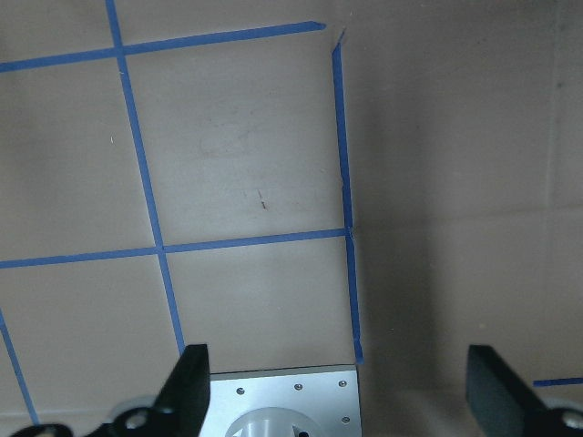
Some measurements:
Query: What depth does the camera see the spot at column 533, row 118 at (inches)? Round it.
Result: ~19 in
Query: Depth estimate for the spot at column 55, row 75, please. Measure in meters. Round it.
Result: ~0.49 m
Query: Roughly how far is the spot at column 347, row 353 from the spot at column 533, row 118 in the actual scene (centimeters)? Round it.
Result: ~38 cm
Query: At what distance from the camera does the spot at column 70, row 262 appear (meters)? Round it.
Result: ~0.56 m
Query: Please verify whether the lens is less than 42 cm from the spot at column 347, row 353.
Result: nope
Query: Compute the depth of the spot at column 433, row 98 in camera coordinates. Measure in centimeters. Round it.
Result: ~49 cm
